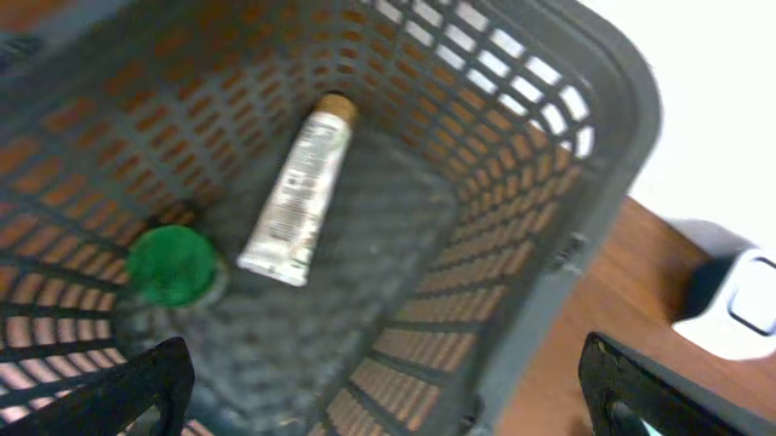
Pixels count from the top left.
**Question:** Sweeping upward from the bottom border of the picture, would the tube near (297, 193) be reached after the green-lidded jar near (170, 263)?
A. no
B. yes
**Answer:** B

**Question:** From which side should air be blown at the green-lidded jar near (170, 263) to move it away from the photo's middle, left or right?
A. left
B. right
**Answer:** B

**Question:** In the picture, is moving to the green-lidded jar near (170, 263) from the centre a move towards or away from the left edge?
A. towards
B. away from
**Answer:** A

